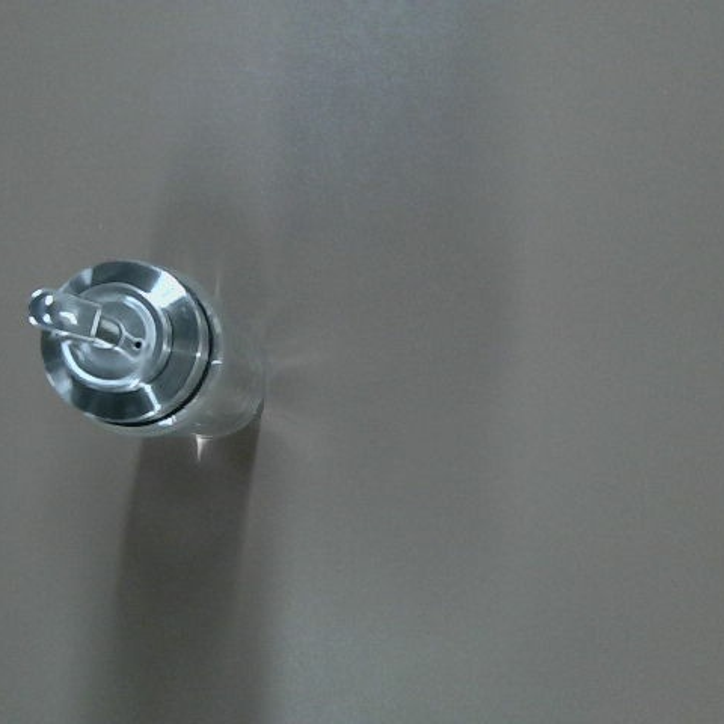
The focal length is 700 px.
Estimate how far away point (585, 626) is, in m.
0.358
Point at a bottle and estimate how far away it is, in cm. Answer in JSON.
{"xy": [142, 353], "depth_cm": 20.9}
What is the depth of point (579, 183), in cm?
37.9
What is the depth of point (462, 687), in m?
0.358
